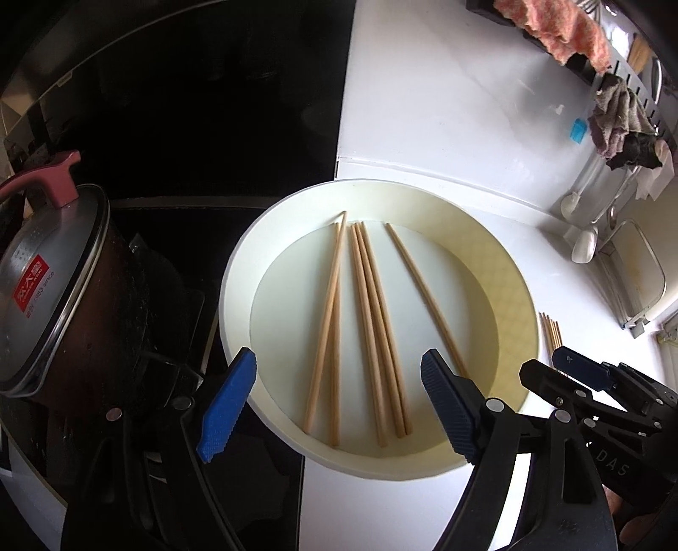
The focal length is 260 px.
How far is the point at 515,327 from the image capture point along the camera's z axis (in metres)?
0.222

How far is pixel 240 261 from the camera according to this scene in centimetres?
20.3

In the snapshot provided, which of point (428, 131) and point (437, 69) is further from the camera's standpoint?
point (428, 131)

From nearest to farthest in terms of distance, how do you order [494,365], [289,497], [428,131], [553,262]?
[289,497]
[494,365]
[428,131]
[553,262]

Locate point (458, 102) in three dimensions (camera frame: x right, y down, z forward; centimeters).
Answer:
(16.9, -25.5, 27.4)

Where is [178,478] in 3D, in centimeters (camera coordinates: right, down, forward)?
(-3.9, 4.8, 4.1)

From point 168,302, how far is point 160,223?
194 millimetres

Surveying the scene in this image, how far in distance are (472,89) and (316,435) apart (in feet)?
1.455

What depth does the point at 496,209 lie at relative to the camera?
1.335ft

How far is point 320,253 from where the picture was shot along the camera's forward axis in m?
0.277

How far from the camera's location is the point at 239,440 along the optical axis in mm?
187

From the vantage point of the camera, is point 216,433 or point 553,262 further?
point 553,262

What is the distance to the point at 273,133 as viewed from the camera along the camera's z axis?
0.864ft

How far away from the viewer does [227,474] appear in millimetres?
167

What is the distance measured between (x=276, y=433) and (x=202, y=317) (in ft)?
0.540

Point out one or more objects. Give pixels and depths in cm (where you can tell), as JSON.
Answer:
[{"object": "wide cream bowl", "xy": [237, 271], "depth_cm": 20.1}, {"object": "lidded pot", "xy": [55, 288]}]

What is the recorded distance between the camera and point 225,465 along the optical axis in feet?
0.563

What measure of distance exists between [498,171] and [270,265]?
395 mm
